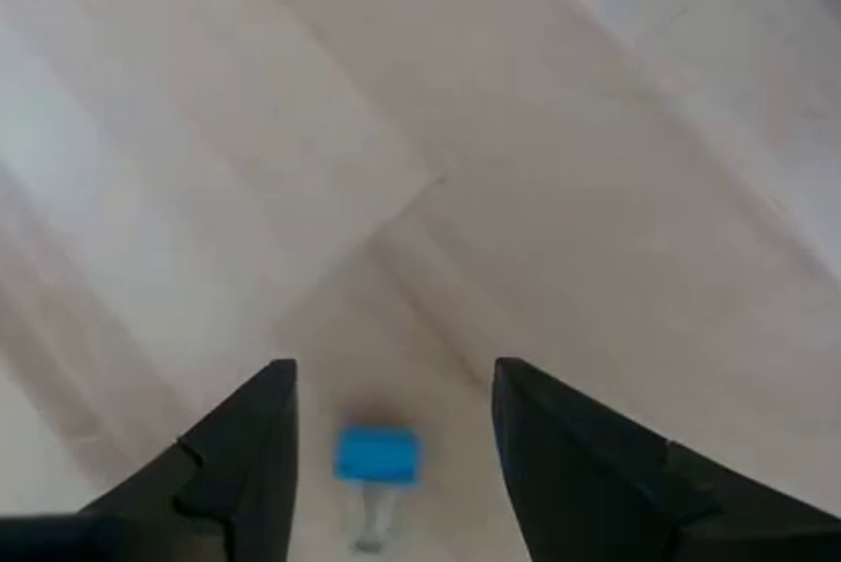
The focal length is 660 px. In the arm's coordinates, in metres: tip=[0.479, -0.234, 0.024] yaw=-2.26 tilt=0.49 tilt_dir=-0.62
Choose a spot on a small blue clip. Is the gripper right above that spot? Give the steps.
Small blue clip: pixel (375, 457)
Where the gripper would land: (393, 378)
Error right in the image ≈ -0.004 m
Error up in the image ≈ -0.015 m
Image right, in the arm's axes = (cos(yaw), sin(yaw)) = (cos(-2.26), sin(-2.26)) = (-0.636, -0.772)
Image up, in the arm's axes = (-sin(yaw), cos(yaw)) = (0.772, -0.636)
Move = error right × image right + error up × image up = -0.004 × (-0.636, -0.772) + (-0.015) × (0.772, -0.636) = (-0.009, 0.013) m
New position = tip + move = (0.479, -0.234) + (-0.009, 0.013) = (0.470, -0.221) m
Length of the move = √((-0.009)² + 0.013²) = 0.016 m
Lined up (within 0.02 m)? 0.016 < 0.02, so yes
